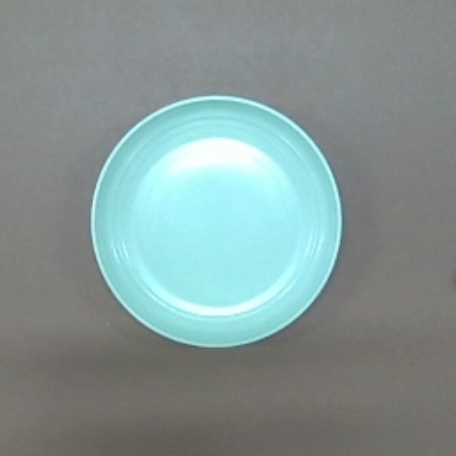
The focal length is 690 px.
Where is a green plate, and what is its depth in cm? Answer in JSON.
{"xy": [216, 209], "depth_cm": 56.2}
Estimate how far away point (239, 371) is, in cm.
59.2
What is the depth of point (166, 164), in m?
0.557
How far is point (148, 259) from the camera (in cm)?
57.0
